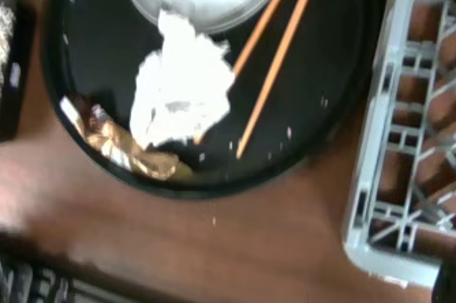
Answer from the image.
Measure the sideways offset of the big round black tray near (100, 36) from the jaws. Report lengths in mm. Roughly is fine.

I'd say 131 mm to the left.

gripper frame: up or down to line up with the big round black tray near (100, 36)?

Go down.

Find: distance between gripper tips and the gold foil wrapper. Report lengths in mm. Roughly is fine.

About 384 mm straight-line.

